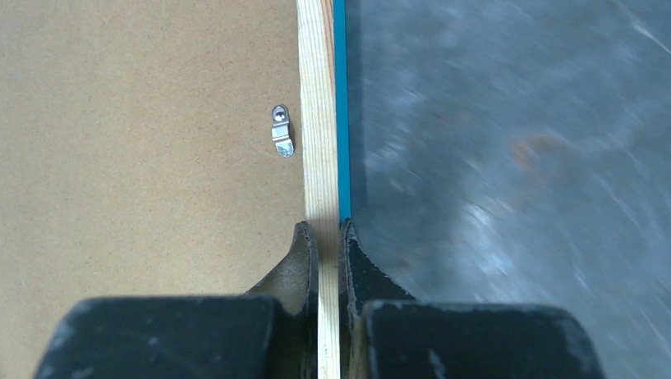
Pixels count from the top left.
Q: Nearer to camera: the metal clip located at 282,132, or the point at 67,93? Answer in a sentence.
A: Between the metal clip located at 282,132 and the point at 67,93, the one that comes first in depth is the metal clip located at 282,132.
Q: Camera-wise, the point at 204,17 or the point at 27,280, which is closer? Answer in a sentence.
A: Between the point at 204,17 and the point at 27,280, the one more in the foreground is the point at 204,17.
Q: Quick one: the point at 217,248 or the wood rail located at 318,116, which is farther out from the camera? Answer in a sentence.
A: Between the wood rail located at 318,116 and the point at 217,248, the one lying at greater depth is the point at 217,248.
Q: If you stretched a string from the point at 204,17 straight to the wood rail located at 318,116, how long would it be? [centimeters] Answer in a sentence.
A: From the point at 204,17 to the wood rail located at 318,116 it is 8.4 centimetres.
Q: Which sits in front relative to the camera, the point at 623,188 or the point at 209,239? Answer in a sentence.
A: Of the point at 623,188 and the point at 209,239, the lower depth value goes to the point at 623,188.
